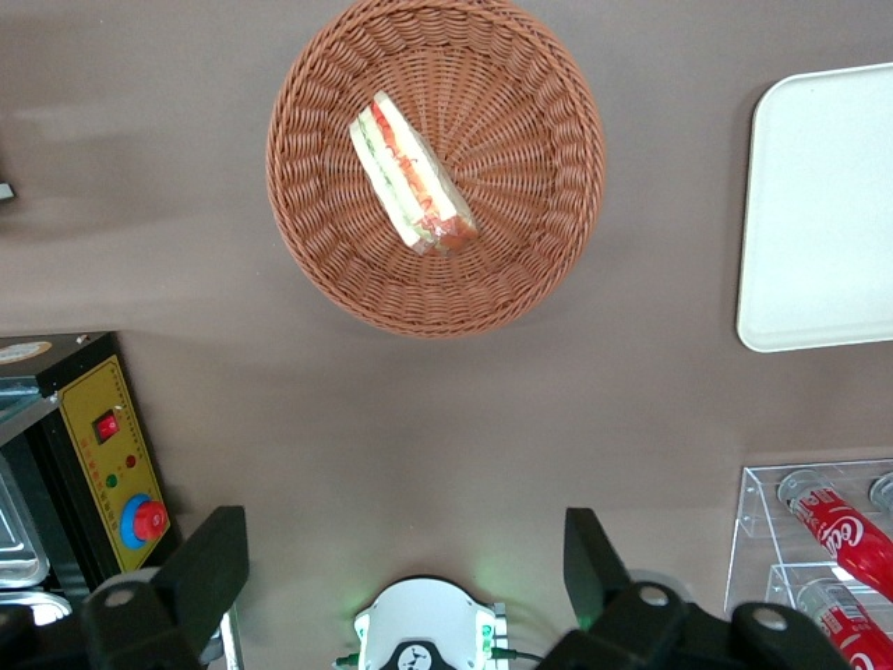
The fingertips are 40.8 centimeters off the table.
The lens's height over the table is 54.0 centimeters.
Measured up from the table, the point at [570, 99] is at 5.3 centimeters.
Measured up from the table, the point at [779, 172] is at 0.0 centimeters.
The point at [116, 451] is 5.9 centimeters above the table.
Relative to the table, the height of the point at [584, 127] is 5.9 centimeters.
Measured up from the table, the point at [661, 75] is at 0.0 centimeters.
